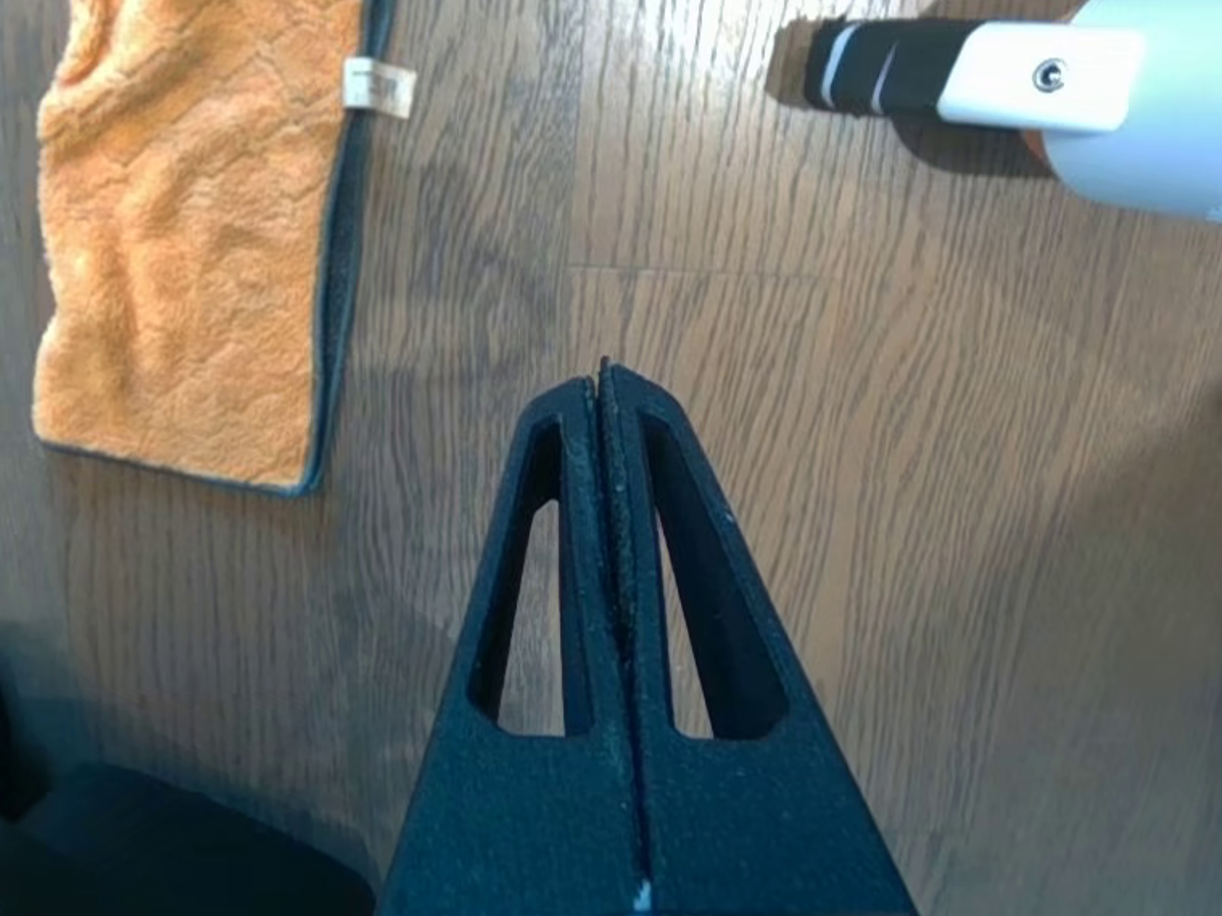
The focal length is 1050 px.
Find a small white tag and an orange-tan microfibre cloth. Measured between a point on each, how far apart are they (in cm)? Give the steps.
Small white tag: pixel (377, 84), depth ≈ 43.6 cm
Orange-tan microfibre cloth: pixel (198, 132), depth ≈ 44.4 cm
Gap in the image plane ≈ 7.9 cm
Depth gap = 44.4 − 43.6 = 0.8 cm
Distance = √(gap in the image plane² + depth gap²) = √(7.9² + 0.8²) = 7.9 cm
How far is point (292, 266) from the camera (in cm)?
46.4
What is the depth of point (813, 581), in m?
0.527
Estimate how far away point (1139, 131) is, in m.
0.314
